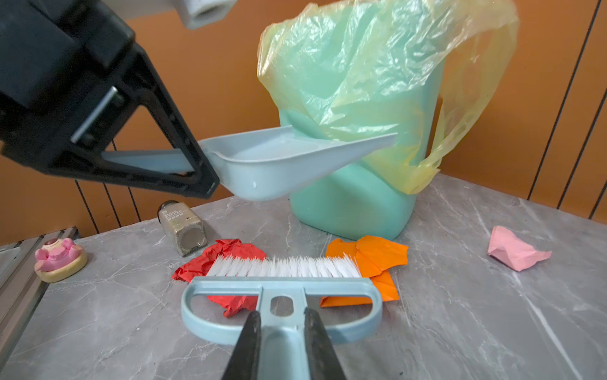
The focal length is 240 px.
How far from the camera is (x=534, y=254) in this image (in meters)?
0.309

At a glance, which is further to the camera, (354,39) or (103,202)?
(103,202)

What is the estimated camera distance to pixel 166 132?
0.127 metres

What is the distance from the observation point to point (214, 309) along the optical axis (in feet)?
0.825

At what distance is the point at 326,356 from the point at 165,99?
123 millimetres

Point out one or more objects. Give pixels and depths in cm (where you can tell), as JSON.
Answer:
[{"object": "orange scrap", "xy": [374, 256], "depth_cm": 27.9}, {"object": "brush", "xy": [282, 285], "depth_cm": 10.9}, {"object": "red scrap", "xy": [231, 253]}]

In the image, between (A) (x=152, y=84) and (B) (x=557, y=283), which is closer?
(A) (x=152, y=84)

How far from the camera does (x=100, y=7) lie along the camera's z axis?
0.083 meters

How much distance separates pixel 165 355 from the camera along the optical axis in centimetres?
21.0

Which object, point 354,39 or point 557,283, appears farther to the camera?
point 557,283

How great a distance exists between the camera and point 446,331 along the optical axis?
0.759 feet

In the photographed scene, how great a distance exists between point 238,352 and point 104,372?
23.3cm

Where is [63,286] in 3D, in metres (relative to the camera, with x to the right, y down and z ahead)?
(-0.311, 0.116, 0.282)

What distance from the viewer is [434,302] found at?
0.259 metres

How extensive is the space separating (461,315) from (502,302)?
0.049m

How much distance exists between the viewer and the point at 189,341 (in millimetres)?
221

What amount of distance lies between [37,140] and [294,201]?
12.23 inches

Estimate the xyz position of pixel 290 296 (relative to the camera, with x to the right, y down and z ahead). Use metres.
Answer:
(-0.006, 0.042, 0.101)
